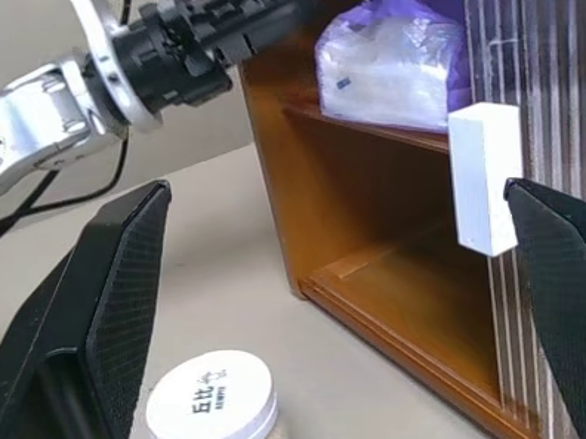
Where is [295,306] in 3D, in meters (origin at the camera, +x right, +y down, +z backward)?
(0.002, 0.067, -0.463)

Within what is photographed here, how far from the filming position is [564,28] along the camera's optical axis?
0.187 metres

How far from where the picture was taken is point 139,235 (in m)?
0.092

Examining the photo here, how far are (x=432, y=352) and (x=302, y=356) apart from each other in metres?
0.096

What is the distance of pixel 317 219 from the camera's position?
1.458ft

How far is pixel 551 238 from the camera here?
0.093m

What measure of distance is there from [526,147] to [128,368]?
7.20 inches

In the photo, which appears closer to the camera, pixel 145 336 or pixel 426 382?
pixel 145 336

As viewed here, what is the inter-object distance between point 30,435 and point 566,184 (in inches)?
7.79

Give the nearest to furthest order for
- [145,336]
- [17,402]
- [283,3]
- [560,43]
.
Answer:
[17,402] < [145,336] < [560,43] < [283,3]

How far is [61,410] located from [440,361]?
0.302 meters

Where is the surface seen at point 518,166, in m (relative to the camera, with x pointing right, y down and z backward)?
(0.087, -0.021, -0.226)

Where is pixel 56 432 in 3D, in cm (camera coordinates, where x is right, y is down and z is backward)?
(-2.8, 2.5, -7.1)

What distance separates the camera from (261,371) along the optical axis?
10.56 inches

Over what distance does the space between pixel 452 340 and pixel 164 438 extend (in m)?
0.190

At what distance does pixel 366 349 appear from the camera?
40.1 cm

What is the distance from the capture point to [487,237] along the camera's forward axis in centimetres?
23.3

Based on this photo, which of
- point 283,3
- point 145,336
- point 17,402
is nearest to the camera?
point 17,402

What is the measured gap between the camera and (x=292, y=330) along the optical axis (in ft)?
1.435

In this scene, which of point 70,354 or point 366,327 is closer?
point 70,354

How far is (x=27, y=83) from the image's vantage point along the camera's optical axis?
1.028 ft

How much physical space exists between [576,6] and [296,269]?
30.5 cm

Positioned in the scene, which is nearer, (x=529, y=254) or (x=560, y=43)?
(x=529, y=254)
